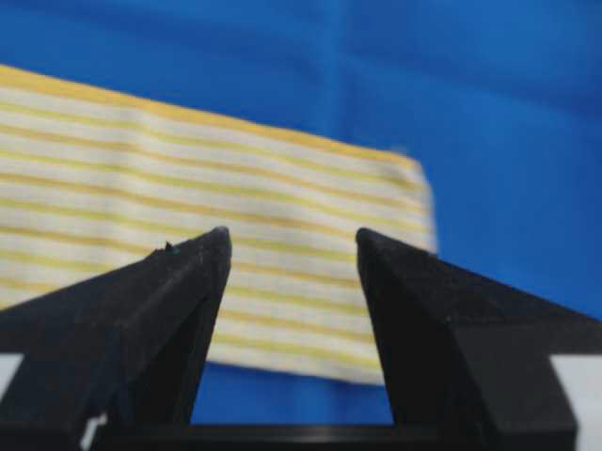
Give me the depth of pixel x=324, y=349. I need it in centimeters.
approx. 29.5cm
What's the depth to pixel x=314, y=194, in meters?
approx. 0.321m
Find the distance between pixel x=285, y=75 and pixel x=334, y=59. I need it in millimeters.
approx. 35mm
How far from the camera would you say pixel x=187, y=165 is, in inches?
approx. 12.3in
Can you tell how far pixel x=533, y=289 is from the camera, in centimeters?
approx. 34.0cm
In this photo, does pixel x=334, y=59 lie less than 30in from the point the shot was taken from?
yes
